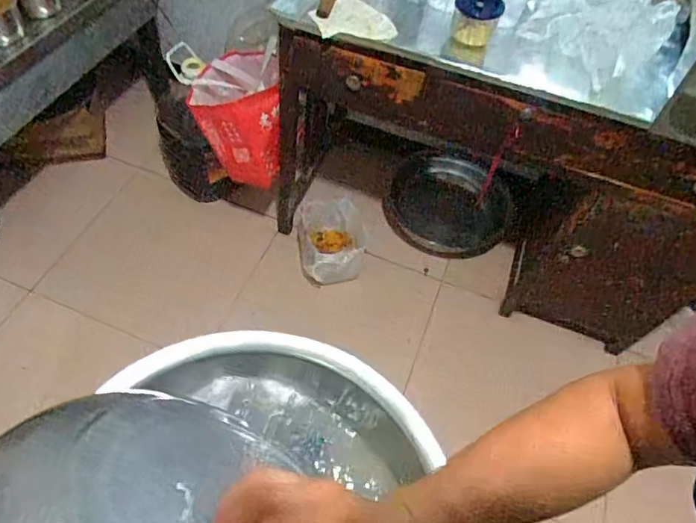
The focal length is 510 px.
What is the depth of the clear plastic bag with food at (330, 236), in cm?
161.4
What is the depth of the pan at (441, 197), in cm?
159.4
